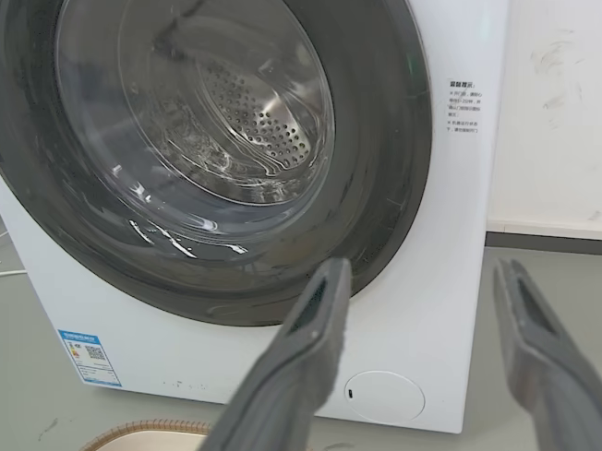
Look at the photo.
Q: Relative to the camera, is the surface at (255, 0) farther off than the surface at (131, 372)?
[A] No [B] Yes
A: A
Q: Who's farther from the camera here, the surface at (16, 311) or the surface at (59, 445)?
[A] the surface at (59, 445) [B] the surface at (16, 311)
A: B
Q: Say which is nearer to the lens: the surface at (513, 189) or the surface at (27, 170).
[A] the surface at (513, 189) [B] the surface at (27, 170)
A: B
Q: What's the depth of the surface at (303, 187) in this frame?
[A] 82.4 cm [B] 54.9 cm
A: B
Q: Distance of the surface at (255, 0) relative to the surface at (131, 372)?
[A] 57.2 cm [B] 101.6 cm
A: A
